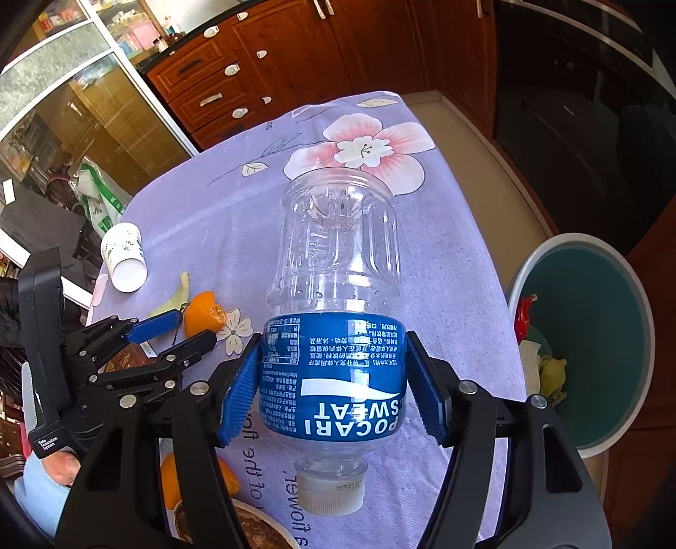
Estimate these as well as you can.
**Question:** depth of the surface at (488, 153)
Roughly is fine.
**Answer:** roughly 31 in

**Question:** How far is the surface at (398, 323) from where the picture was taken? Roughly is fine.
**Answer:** roughly 4 in

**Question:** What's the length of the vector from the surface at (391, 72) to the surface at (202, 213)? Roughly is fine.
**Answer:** roughly 44 in

